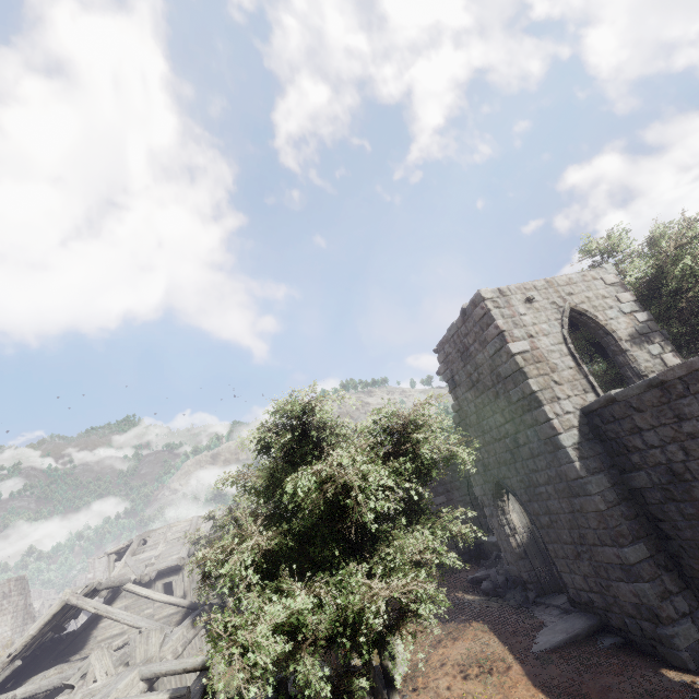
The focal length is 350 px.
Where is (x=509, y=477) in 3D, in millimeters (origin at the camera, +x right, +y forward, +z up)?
(5608, 12250, -4498)

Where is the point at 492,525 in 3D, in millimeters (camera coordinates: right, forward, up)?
(5684, 13938, -7034)

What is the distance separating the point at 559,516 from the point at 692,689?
3.88 metres

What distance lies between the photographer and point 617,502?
29.8ft

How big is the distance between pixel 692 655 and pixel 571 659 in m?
2.46

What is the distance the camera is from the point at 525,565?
12.6 m

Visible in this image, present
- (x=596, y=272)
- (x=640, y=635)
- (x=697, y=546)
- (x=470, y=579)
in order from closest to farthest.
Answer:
1. (x=697, y=546)
2. (x=640, y=635)
3. (x=596, y=272)
4. (x=470, y=579)

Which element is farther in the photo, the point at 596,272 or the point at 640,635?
the point at 596,272

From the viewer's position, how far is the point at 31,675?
1786 cm

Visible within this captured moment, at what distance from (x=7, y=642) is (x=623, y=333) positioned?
49.1 meters

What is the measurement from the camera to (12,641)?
2981 cm

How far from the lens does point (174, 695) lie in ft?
33.6

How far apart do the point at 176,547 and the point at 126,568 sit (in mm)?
3235

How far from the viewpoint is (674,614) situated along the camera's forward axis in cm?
807

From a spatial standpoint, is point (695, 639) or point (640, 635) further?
point (640, 635)

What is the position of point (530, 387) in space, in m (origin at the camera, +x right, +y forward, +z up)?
(5.35, 10.34, -1.11)

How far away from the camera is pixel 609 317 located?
39.6 ft

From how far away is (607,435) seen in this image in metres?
9.57

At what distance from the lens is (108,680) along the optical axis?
1190cm

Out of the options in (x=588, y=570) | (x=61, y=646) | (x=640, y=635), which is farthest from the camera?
(x=61, y=646)

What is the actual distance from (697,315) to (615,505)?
7.66m

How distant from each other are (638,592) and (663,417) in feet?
14.0

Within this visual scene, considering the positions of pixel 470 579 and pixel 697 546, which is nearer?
pixel 697 546
